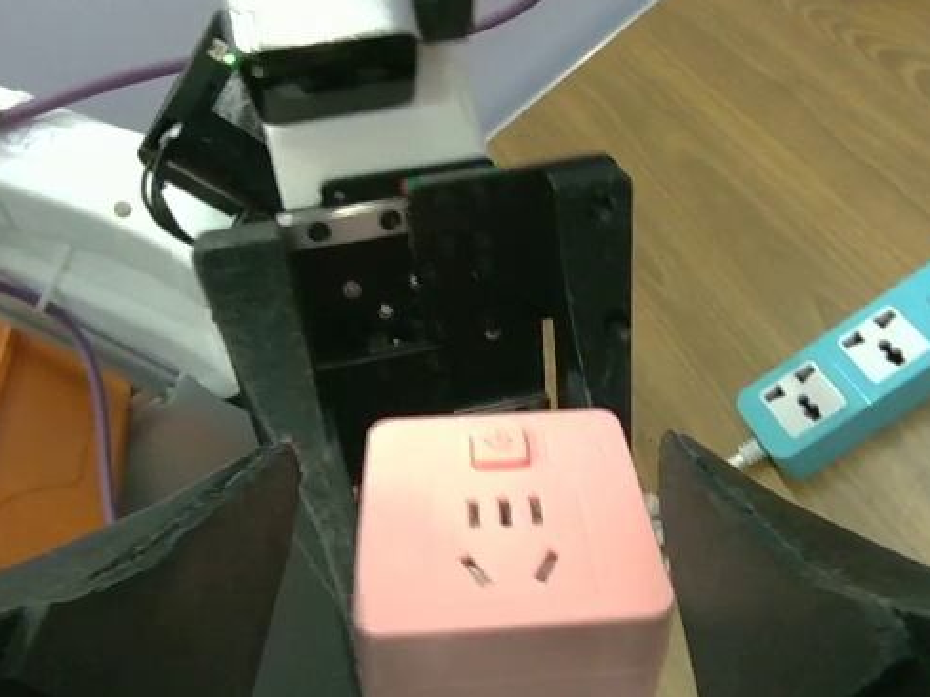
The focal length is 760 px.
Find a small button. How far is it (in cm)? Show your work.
Pixel: (496, 446)
Edge pixels: (471, 448), (528, 448)
Span in the image = 528 - 471 = 57 px
True span ~ 1.2 cm
Depth = focal length * true span / span in the image = 760 * 1.2 / 57 = 16.0 cm
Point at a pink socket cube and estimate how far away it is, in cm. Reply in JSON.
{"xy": [513, 593], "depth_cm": 13.5}
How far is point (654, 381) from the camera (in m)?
0.489
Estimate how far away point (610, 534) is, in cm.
14.8
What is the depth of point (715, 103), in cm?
57.0
